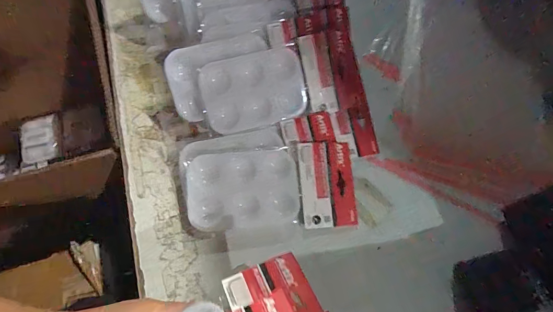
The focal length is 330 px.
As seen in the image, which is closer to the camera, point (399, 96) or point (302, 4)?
point (302, 4)

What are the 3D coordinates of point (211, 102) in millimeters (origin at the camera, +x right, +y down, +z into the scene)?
(-79, -65, 409)

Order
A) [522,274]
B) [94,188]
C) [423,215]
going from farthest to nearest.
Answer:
[94,188] → [423,215] → [522,274]

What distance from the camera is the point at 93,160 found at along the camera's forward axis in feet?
1.373

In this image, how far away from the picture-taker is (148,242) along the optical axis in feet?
1.208

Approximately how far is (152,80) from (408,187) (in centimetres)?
37.0

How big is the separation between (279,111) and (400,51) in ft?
0.770

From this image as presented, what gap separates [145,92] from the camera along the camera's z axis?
453 millimetres

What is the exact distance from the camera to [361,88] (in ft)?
1.440

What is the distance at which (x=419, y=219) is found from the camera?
40.3 cm

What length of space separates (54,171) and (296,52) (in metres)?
0.335

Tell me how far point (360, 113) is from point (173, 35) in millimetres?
277

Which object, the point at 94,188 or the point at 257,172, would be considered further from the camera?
the point at 94,188

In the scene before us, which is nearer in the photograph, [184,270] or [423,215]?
[184,270]

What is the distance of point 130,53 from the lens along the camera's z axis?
486 millimetres

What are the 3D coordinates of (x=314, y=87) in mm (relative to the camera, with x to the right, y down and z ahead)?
(48, -87, 424)

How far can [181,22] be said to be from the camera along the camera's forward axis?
444 millimetres

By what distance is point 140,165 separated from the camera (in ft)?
1.341

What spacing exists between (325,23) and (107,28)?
31.9 cm

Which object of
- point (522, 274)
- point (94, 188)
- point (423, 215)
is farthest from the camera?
point (94, 188)

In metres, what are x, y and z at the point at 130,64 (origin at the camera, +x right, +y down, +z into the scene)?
(-0.207, -0.129, 0.475)

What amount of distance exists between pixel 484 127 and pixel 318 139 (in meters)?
0.233

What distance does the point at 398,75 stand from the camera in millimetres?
499
